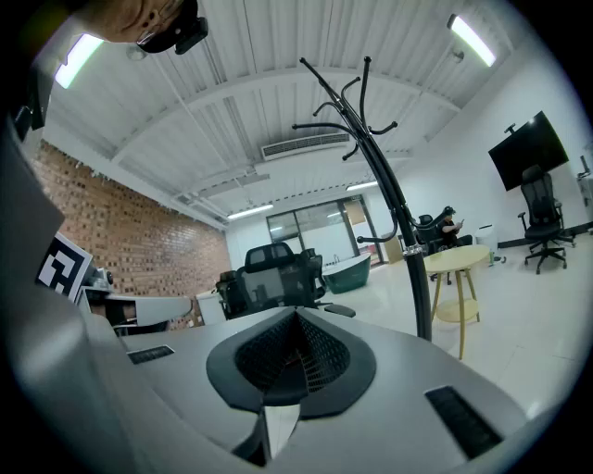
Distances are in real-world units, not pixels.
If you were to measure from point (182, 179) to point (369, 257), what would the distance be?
575.1 cm

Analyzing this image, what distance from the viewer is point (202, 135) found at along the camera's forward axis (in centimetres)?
202.6

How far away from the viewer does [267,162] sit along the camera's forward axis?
2939 millimetres

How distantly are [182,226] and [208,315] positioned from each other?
2388 mm

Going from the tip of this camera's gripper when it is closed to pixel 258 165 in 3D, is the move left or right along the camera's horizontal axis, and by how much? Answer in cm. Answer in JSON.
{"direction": "left", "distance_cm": 77.5}

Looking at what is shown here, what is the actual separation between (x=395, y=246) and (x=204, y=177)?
764.9 cm

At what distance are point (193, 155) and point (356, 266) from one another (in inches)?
199.65

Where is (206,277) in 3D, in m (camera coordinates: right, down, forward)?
(-2.470, 1.135, 3.581)

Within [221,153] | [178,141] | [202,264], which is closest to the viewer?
[178,141]

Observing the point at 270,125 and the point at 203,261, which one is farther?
the point at 203,261

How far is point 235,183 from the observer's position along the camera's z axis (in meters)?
3.686

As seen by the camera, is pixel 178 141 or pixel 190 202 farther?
pixel 190 202

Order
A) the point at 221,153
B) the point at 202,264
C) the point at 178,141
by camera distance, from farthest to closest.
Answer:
the point at 202,264 > the point at 221,153 > the point at 178,141

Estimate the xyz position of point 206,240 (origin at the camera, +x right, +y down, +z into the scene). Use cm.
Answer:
(-287.6, 8.2, 425.9)

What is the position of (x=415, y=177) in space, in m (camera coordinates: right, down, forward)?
(4.771, -2.348, 4.143)

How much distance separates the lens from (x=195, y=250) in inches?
138.98

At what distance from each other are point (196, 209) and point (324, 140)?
4211mm

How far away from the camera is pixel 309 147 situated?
107.23 inches

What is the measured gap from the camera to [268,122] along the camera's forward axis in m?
2.232

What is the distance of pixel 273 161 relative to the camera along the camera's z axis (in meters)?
2.931

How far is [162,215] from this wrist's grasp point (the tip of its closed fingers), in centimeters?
388.8

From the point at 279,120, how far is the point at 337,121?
51.66 inches

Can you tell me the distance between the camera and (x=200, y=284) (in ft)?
10.574

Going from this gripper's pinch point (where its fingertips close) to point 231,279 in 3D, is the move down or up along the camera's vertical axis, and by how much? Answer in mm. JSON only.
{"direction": "down", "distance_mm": 838}

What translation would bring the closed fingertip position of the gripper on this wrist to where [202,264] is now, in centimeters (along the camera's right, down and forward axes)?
(-260.1, 71.9, 352.8)

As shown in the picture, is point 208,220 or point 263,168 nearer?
point 263,168

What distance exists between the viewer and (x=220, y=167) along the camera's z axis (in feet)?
9.838
